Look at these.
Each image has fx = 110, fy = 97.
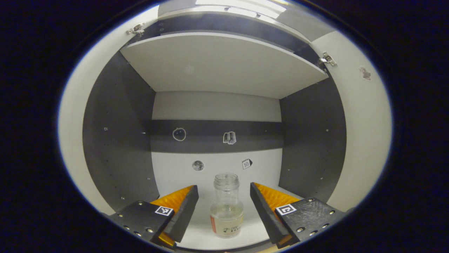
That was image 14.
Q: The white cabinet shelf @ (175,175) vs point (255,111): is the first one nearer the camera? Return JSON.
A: {"estimate": true}
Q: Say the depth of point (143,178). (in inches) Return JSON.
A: {"estimate_in": 8.9}
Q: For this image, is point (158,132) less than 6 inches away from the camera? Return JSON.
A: {"estimate": false}
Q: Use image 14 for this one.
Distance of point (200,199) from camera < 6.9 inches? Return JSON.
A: {"estimate": false}
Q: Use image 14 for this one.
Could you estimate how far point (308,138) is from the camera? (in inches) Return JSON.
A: {"estimate_in": 11.3}
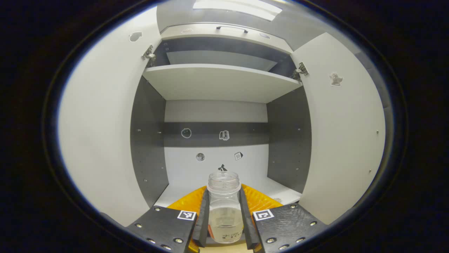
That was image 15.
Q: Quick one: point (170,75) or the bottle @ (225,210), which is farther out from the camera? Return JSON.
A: {"estimate": "point (170,75)"}
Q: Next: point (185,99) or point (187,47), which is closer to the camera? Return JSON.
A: {"estimate": "point (187,47)"}
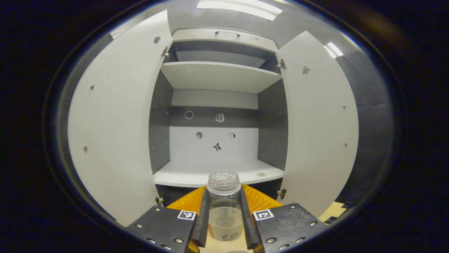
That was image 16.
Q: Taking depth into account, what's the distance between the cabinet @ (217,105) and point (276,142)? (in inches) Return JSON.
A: {"estimate_in": 14.5}
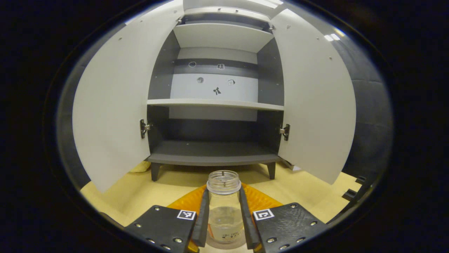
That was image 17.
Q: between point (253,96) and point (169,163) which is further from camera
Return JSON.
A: {"estimate": "point (253,96)"}
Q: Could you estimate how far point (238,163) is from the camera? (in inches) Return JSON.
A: {"estimate_in": 14.1}
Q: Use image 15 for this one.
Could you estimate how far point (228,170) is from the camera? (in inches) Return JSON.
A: {"estimate_in": 19.1}
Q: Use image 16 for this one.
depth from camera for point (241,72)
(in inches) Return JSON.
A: {"estimate_in": 16.0}
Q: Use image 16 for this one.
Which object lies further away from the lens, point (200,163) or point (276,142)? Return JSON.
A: {"estimate": "point (200,163)"}
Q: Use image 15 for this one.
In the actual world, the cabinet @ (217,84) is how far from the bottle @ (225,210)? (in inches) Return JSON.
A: {"estimate_in": 14.7}
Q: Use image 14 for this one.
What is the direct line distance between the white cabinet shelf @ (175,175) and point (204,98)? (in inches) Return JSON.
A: {"estimate_in": 12.3}
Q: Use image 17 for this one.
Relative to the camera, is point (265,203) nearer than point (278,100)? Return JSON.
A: {"estimate": true}
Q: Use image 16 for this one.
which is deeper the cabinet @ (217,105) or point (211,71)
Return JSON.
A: {"estimate": "cabinet @ (217,105)"}
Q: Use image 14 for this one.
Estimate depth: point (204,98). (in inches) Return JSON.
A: {"estimate_in": 14.3}
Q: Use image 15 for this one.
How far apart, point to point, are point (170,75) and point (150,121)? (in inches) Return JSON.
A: {"estimate_in": 6.9}
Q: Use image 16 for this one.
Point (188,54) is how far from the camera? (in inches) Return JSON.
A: {"estimate_in": 17.7}
